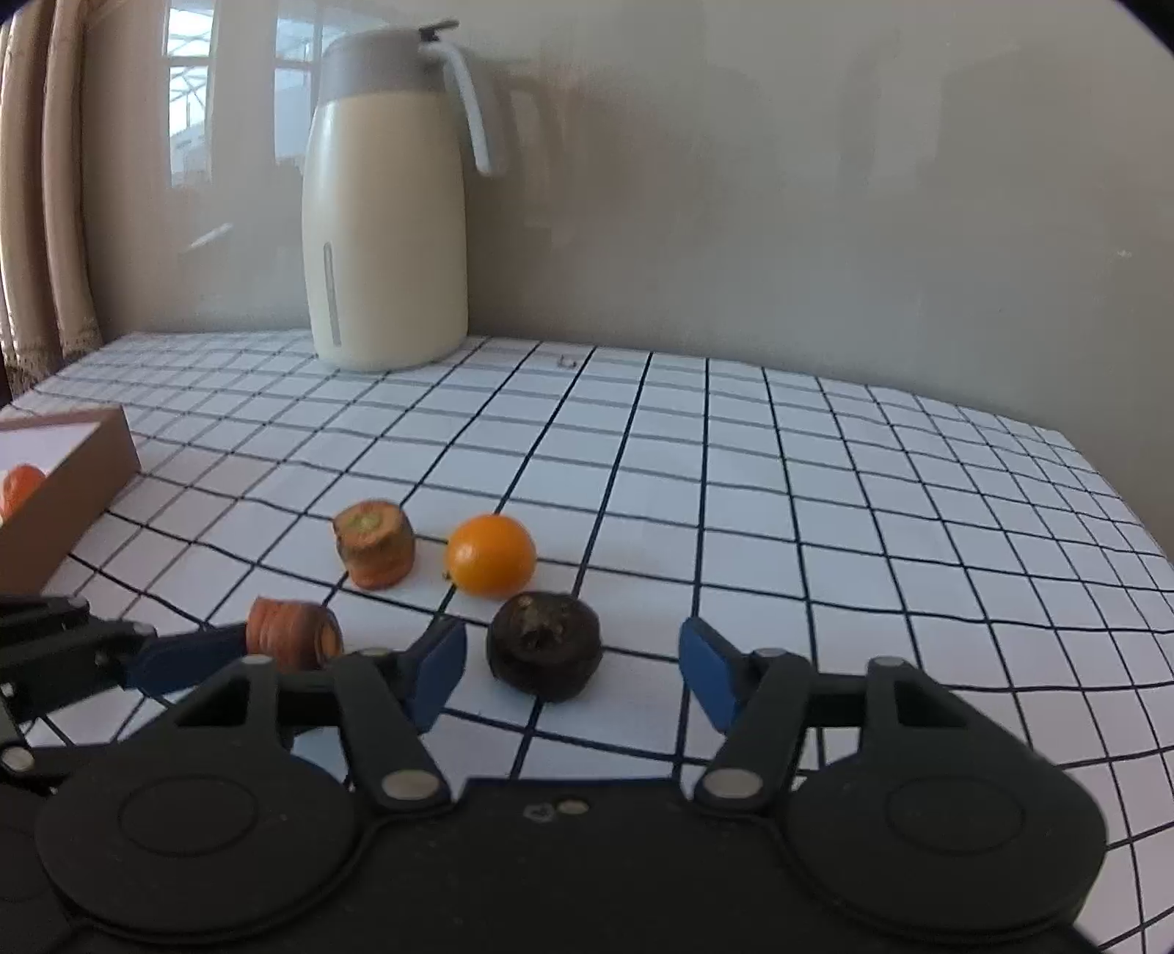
**Question:** How do I get the cream thermos jug at pixel 389,213 to the location of the dark round fruit at pixel 543,646? Answer in camera directions: left/right, up/down, forward/back.
A. right 12 cm, then up 25 cm, then back 17 cm
B. right 12 cm, then down 25 cm, then back 17 cm
C. left 12 cm, then down 25 cm, then back 17 cm
D. left 12 cm, then up 25 cm, then back 17 cm
**Answer:** B

**Question:** Pick down or up: on screen, which way is the small orange fruit at pixel 491,553 from the cream thermos jug?
A. up
B. down
**Answer:** B

**Question:** When the cream thermos jug is the comparison point, does the small orange fruit at pixel 491,553 sit farther from the camera or closer to it?
A. farther
B. closer
**Answer:** B

**Question:** The small orange fruit at pixel 491,553 narrower than 6 cm?
A. No
B. Yes
**Answer:** B

